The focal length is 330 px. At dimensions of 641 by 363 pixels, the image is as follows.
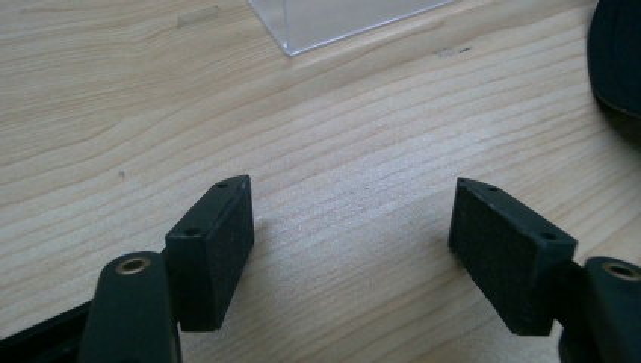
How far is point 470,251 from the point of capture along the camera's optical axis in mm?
108

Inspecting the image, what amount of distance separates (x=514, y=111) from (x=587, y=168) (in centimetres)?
4.6

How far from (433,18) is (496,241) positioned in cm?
17.3

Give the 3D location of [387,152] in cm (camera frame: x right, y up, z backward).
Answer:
(3.4, 1.5, -16.7)

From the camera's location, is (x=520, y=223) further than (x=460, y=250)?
No

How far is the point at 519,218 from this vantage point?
0.083 m

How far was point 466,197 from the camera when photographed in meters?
0.112

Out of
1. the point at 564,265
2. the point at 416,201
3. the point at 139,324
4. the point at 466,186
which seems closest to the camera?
the point at 139,324

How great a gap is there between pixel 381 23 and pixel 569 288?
183 mm

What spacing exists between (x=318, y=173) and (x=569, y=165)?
128 mm

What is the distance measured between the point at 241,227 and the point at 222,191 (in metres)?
0.012

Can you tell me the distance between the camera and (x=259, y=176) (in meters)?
0.157

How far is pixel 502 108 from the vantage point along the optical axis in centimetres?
18.3

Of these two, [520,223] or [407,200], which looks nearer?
[520,223]

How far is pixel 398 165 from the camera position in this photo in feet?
0.539

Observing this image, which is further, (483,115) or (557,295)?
(483,115)

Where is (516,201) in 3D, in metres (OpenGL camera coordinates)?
(0.056, -0.006, -0.093)

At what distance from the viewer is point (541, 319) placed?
0.254ft

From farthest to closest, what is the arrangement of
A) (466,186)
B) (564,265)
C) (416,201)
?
(416,201)
(466,186)
(564,265)

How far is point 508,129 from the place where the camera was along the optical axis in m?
0.176

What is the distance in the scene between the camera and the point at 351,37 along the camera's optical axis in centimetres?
20.2

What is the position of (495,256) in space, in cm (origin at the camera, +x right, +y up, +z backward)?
(4.8, -2.1, -9.0)
